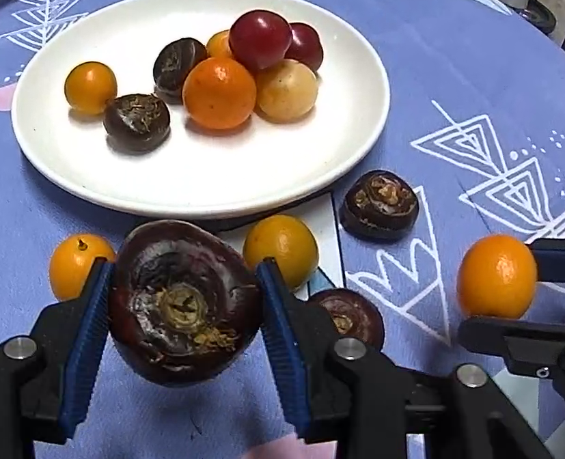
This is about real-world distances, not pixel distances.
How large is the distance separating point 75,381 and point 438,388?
0.244ft

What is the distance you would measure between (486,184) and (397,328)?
0.124 metres

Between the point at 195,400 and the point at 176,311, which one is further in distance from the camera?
the point at 195,400

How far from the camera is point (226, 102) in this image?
233 millimetres

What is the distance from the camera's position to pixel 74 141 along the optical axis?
0.238 metres

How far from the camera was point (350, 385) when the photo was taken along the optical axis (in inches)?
3.13

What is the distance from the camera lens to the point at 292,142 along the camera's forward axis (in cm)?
25.9

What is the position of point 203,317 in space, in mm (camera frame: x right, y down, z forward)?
(-19, 23, 105)

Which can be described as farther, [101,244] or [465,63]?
[465,63]

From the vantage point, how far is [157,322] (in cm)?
10.0

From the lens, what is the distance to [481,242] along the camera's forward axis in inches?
6.14

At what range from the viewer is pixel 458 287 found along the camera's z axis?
0.158 meters

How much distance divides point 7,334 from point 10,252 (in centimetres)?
5.2

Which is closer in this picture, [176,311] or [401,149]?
[176,311]

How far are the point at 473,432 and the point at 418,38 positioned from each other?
0.373m

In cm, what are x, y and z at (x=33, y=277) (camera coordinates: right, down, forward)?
(-12.9, 3.0, 19.3)

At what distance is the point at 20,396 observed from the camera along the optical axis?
64mm

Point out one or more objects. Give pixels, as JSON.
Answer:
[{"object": "dark water chestnut", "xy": [183, 304]}, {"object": "white plate", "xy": [354, 134]}]
